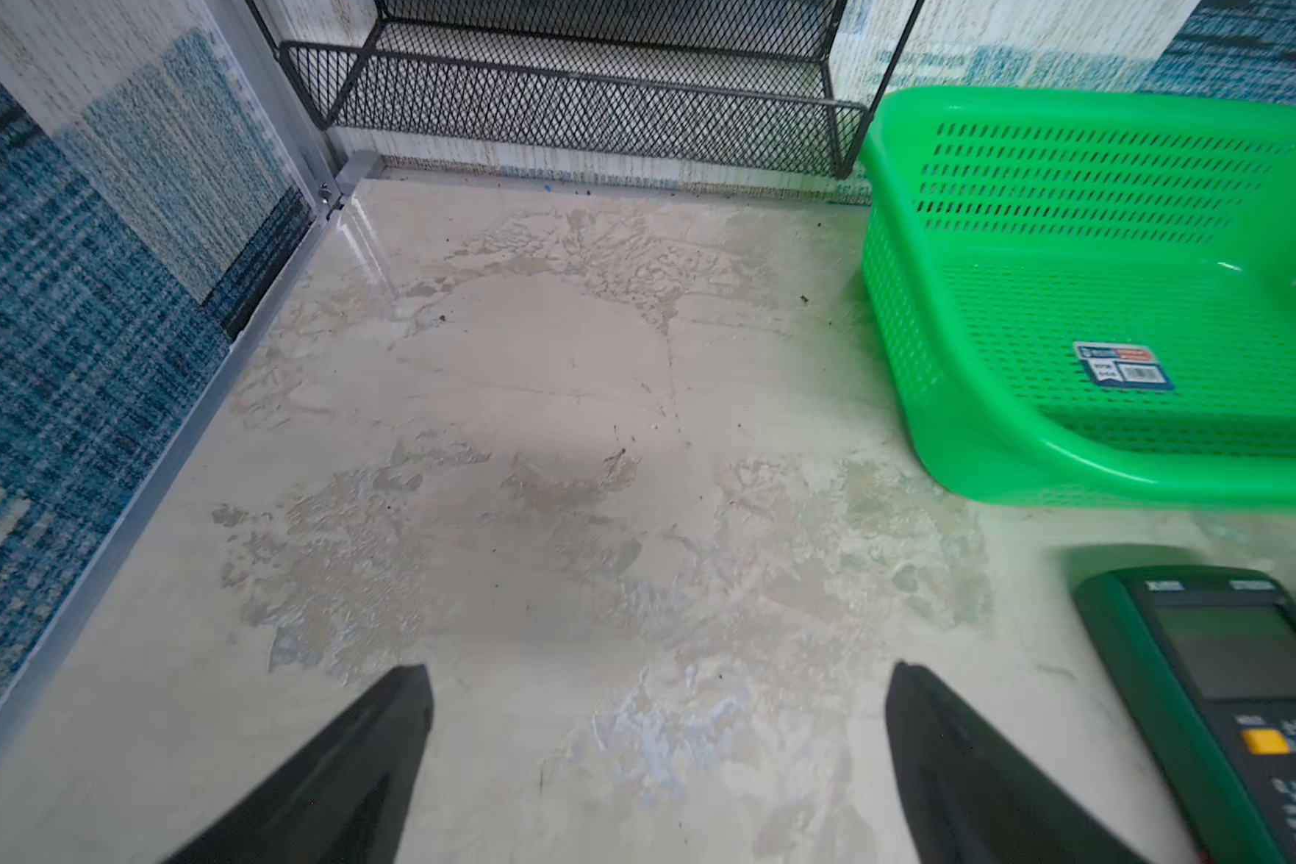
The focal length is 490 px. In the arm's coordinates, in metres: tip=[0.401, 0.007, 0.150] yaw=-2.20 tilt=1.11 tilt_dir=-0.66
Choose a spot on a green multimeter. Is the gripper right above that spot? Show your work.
Green multimeter: at (1225, 715)
Going straight down, the gripper lands at: (648, 749)
Gap right in the image ≈ 0.226 m
Gap up in the image ≈ 0.007 m
Image right, in the arm's axes = (cos(yaw), sin(yaw)) = (cos(-2.20), sin(-2.20)) = (-0.589, -0.808)
Image up, in the arm's axes = (-sin(yaw), cos(yaw)) = (0.808, -0.589)
Move = gap right * image right + gap up * image up = 0.226 * (-0.589, -0.808) + 0.007 * (0.808, -0.589) = (-0.127, -0.187) m
New position = tip + move = (0.401, 0.007) + (-0.127, -0.187) = (0.274, -0.180) m
Distance to move = sqrt((-0.127)^2 + (-0.187)^2) = 0.226 m
Lined up (within 0.02 m)? 0.226 >= 0.02, so no
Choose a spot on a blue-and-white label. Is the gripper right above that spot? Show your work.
Blue-and-white label: at (1122, 365)
Going straight down, the gripper lands at: (648, 749)
Gap right in the image ≈ 0.305 m
Gap up in the image ≈ 0.194 m
Image right, in the arm's axes = (cos(yaw), sin(yaw)) = (cos(-2.20), sin(-2.20)) = (-0.589, -0.808)
Image up, in the arm's axes = (-sin(yaw), cos(yaw)) = (0.808, -0.589)
Move = gap right * image right + gap up * image up = 0.305 * (-0.589, -0.808) + 0.194 * (0.808, -0.589) = (-0.023, -0.361) m
New position = tip + move = (0.401, 0.007) + (-0.023, -0.361) = (0.378, -0.354) m
Distance to move = sqrt((-0.023)^2 + (-0.361)^2) = 0.362 m
Lined up (within 0.02 m)? 0.362 >= 0.02, so no
